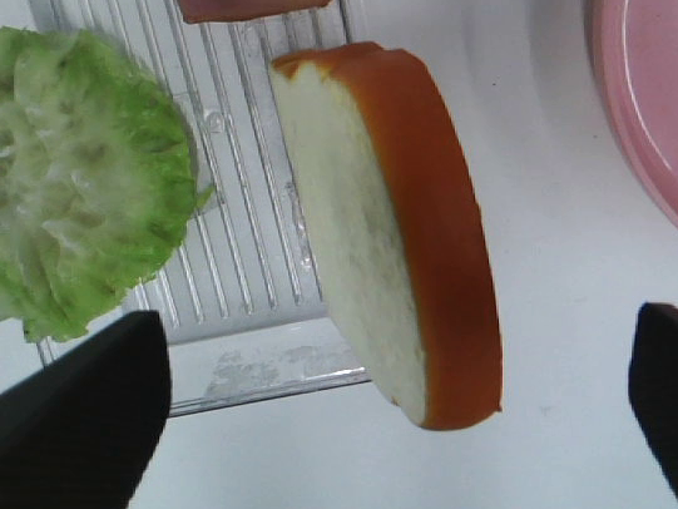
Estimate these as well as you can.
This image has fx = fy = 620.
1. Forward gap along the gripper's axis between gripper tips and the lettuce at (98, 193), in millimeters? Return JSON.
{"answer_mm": 130}
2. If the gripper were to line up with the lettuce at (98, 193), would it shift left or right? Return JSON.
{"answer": "left"}
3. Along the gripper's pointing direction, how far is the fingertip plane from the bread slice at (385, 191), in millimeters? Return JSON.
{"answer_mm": 19}
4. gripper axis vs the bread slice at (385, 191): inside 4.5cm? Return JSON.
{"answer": true}
